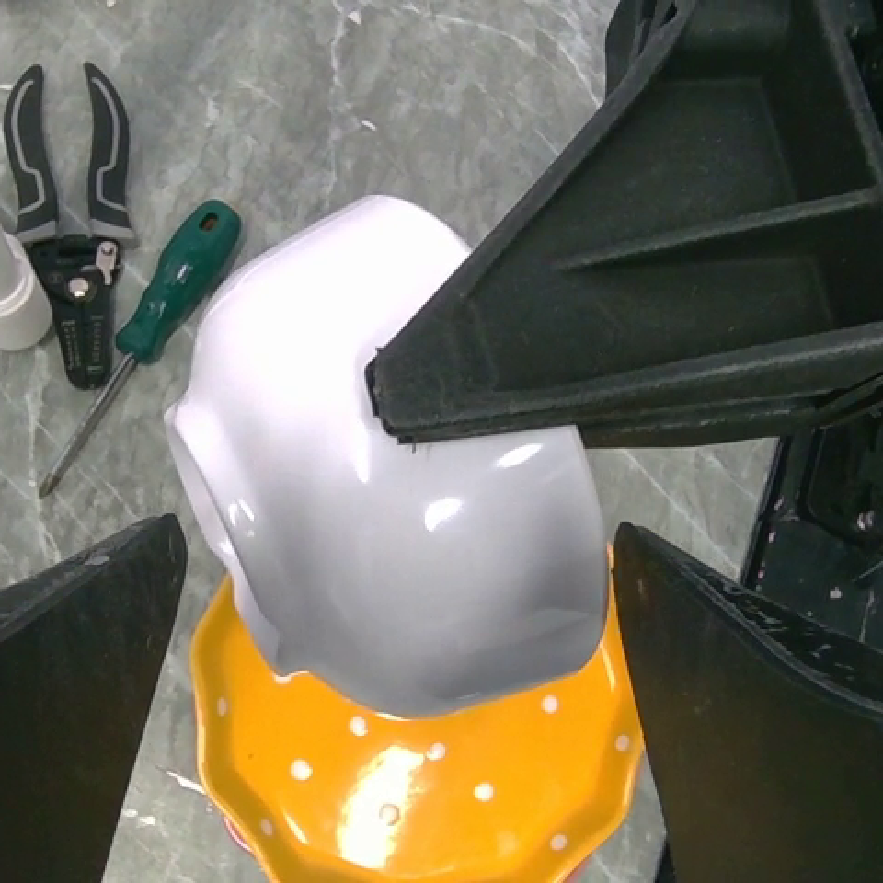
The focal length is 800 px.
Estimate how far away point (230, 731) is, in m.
0.308
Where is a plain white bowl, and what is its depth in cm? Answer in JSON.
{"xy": [416, 560], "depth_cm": 12.5}
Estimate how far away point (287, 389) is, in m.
0.128
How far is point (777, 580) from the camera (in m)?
0.412
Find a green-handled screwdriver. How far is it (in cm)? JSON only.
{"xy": [199, 249], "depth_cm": 37.1}
